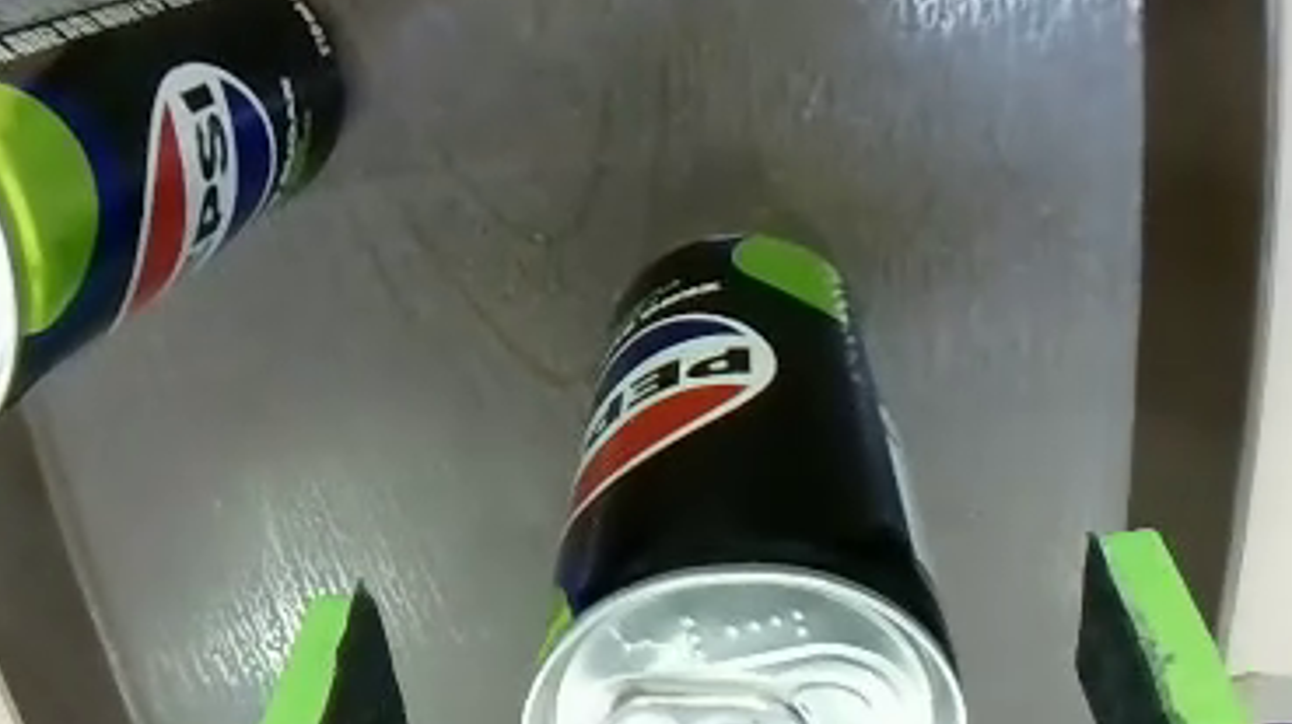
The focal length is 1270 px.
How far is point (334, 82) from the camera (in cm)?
23.0
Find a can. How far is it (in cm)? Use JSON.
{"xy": [744, 718], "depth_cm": 13.7}
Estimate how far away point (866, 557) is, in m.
0.14
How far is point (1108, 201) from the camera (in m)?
0.23
